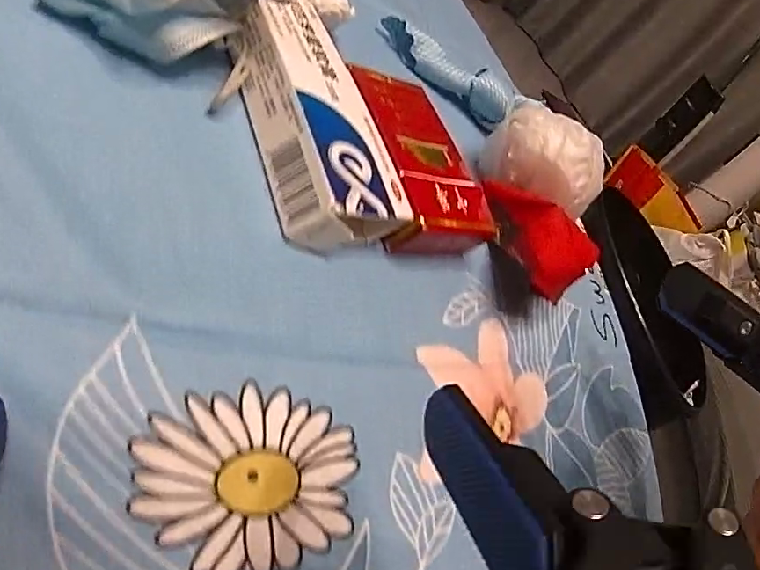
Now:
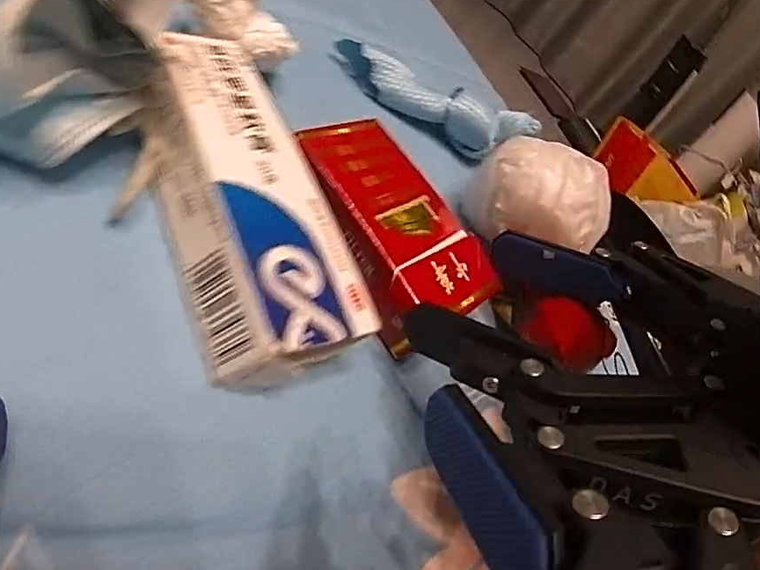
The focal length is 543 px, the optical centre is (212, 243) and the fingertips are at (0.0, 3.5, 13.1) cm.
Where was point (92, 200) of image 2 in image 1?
[195, 95]
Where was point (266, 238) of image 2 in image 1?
[331, 135]
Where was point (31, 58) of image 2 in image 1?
out of view
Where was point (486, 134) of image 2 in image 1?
[504, 109]
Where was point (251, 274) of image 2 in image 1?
[319, 157]
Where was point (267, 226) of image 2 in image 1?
[333, 127]
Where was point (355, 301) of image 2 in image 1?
[396, 193]
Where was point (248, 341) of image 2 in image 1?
[315, 204]
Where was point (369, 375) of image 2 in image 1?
[403, 262]
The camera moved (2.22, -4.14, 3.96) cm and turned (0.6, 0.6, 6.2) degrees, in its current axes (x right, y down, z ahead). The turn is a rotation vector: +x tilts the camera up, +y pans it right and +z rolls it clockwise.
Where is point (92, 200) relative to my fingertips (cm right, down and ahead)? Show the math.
Same point in image 1: (195, 95)
Lens distortion: small
Corrected for the turn = (195, 95) rotated by (-0.6, -0.6, -6.2) degrees = (174, 104)
Shift in y = 104 − 200 = -96 px
Pixels from centre = 104 − 243 = -139 px
Depth = (focal length × move down − pixels from centre × move ahead) ÷ shift = (543 × (-4.14) − (-139) × 3.96) ÷ (-96) = (-2248.02 − (-550.44)) ÷ (-96) = -1697.58 ÷ (-96) = 17.7 cm
Right of the camera = (x − centre x) × depth ÷ focal length = (92 − 212) × 17.7 ÷ 543 = -3.9 cm
Down from the camera = (y − centre y) × depth ÷ focal length = (200 − 243) × 17.7 ÷ 543 = -1.4 cm
From the fingertips = (right, down, depth) − fingertips = (-3.9, -1.4, 17.7) − (0.0, 3.5, 13.1) = (-3.9, -4.9, 4.6) cm
Would the fingertips close on that exact spot? no
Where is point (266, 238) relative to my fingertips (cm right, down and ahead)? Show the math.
Same point in image 1: (331, 135)
Lens distortion: small
Corrected for the turn = (331, 135) rotated by (-0.6, -0.6, -6.2) degrees = (313, 129)
Shift in y = 129 − 238 = -109 px
Pixels from centre = 129 − 243 = -114 px
Depth = (focal length × move down − pixels from centre × move ahead) ÷ shift = (543 × (-4.14) − (-114) × 3.96) ÷ (-109) = (-2248.02 − (-451.44)) ÷ (-109) = -1796.58 ÷ (-109) = 16.5 cm
Right of the camera = (x − centre x) × depth ÷ focal length = (266 − 212) × 16.5 ÷ 543 = 1.6 cm
Down from the camera = (y − centre y) × depth ÷ focal length = (238 − 243) × 16.5 ÷ 543 = -0.2 cm
From the fingertips = (right, down, depth) − fingertips = (1.6, -0.2, 16.5) − (0.0, 3.5, 13.1) = (1.6, -3.7, 3.4) cm
Would the fingertips close on that exact spot? no
